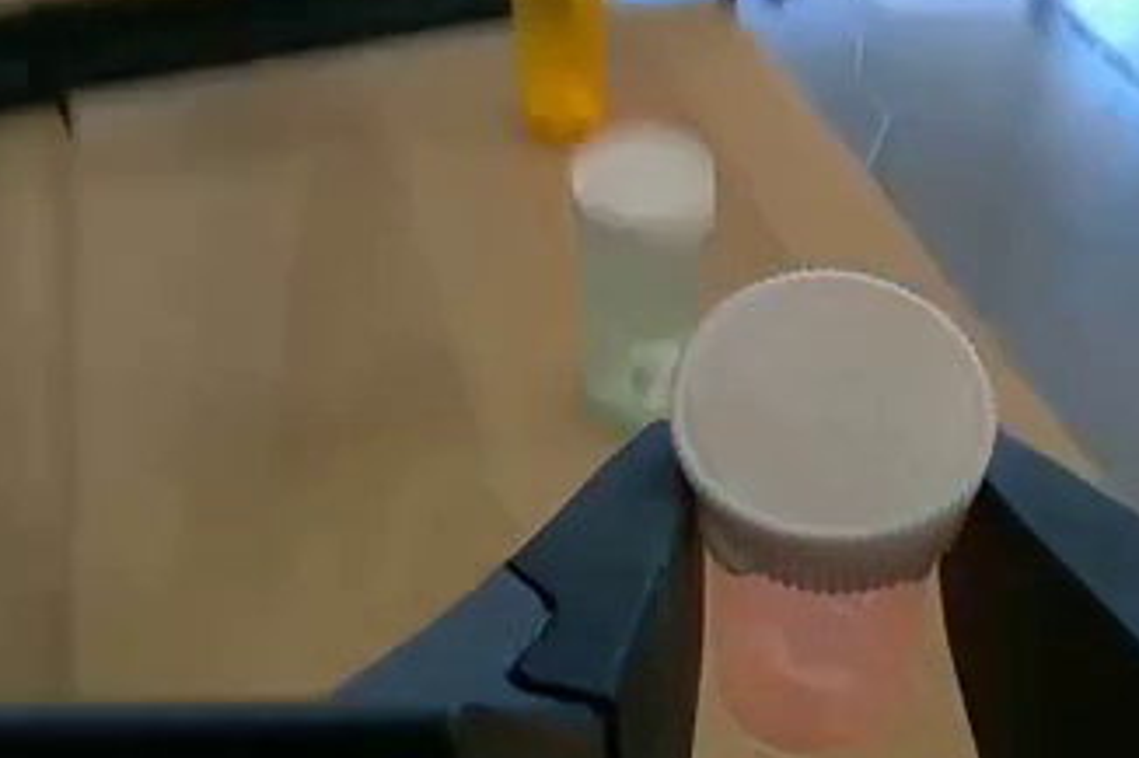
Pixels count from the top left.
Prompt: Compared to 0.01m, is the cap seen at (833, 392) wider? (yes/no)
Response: Yes

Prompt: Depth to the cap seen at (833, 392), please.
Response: Approximately 8.6cm

